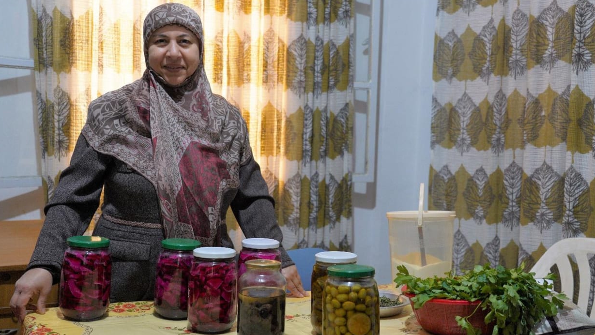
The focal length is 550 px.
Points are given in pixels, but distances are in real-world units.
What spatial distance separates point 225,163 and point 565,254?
3.73 ft

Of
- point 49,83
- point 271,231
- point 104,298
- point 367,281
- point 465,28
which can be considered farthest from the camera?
point 465,28

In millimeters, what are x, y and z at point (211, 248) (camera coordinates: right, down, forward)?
(-175, 164, 1125)

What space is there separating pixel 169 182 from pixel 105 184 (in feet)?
0.61

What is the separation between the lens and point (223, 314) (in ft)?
3.57

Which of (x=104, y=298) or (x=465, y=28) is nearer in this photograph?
(x=104, y=298)

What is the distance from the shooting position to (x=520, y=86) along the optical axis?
243 centimetres

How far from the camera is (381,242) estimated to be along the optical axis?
3163mm

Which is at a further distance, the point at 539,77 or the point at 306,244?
the point at 306,244

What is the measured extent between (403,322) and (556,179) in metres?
1.33

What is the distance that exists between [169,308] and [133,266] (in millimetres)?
326

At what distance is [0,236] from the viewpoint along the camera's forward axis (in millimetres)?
2057

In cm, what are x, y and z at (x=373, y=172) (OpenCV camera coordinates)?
(43, 3, 312)

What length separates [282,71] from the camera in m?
2.69

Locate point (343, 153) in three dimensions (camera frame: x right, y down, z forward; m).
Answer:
(0.23, -0.07, 2.82)

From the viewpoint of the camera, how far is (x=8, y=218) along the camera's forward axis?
2.33 m

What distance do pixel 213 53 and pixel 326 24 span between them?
592 millimetres

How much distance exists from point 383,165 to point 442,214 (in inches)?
71.7

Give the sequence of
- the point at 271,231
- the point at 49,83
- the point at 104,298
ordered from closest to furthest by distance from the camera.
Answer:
the point at 104,298, the point at 271,231, the point at 49,83

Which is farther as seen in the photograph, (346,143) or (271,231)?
(346,143)

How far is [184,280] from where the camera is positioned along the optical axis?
1.16m

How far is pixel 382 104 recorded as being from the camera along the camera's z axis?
3150 millimetres

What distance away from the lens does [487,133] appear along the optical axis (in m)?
2.56
